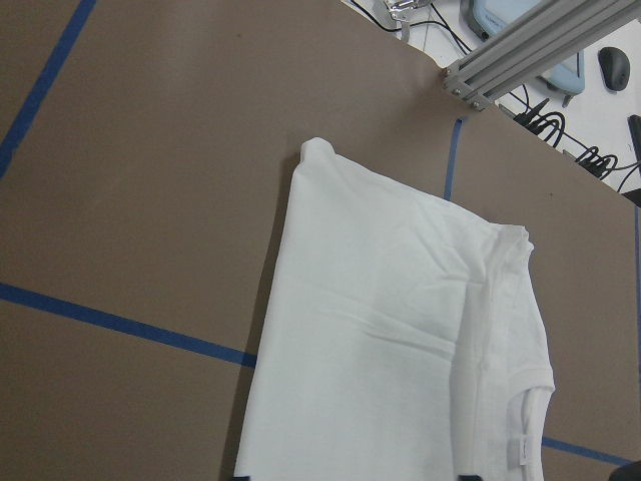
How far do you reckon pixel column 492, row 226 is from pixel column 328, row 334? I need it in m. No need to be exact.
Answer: roughly 0.27 m
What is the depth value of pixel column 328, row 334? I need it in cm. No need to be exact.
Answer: roughly 41 cm
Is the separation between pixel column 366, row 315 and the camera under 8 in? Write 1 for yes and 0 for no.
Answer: 0
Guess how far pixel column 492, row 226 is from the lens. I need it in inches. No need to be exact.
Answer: roughly 22 in
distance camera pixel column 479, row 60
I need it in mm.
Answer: roughly 531 mm
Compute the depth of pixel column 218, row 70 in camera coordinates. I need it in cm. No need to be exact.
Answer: roughly 42 cm
